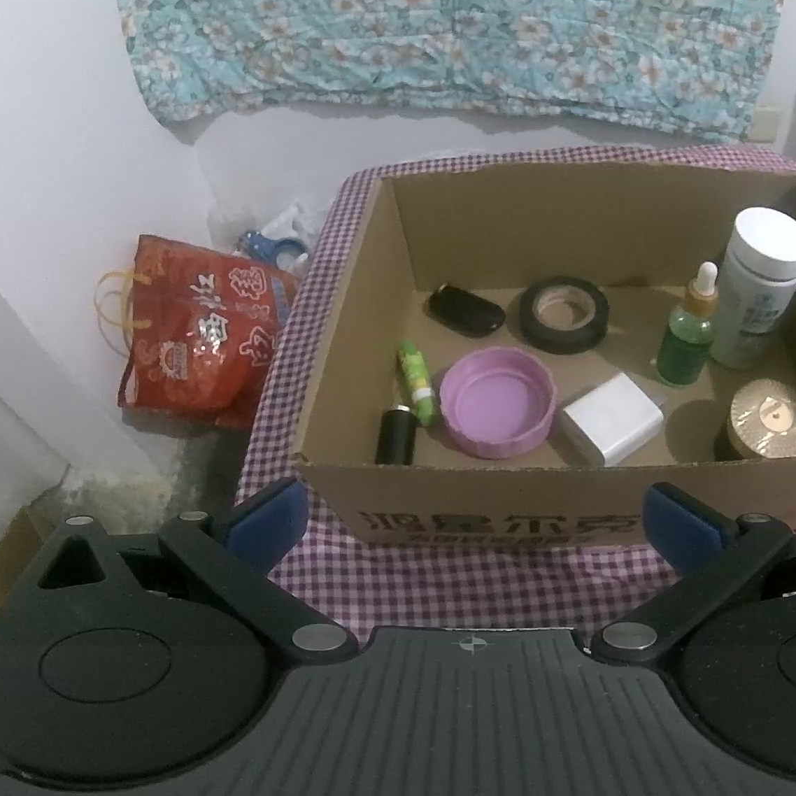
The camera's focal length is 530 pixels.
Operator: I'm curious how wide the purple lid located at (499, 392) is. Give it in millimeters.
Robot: I'd estimate 70 millimeters.
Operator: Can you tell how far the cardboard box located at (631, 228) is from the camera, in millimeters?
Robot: It's about 347 millimeters away.
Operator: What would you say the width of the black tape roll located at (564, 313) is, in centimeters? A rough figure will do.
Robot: It's about 6 centimeters across.
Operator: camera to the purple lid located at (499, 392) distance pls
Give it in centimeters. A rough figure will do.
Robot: It's roughly 33 centimeters from the lens.
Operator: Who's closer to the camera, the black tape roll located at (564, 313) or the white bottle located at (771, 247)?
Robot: The white bottle is nearer.
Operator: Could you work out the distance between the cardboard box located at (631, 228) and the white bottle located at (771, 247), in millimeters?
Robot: About 111 millimeters.
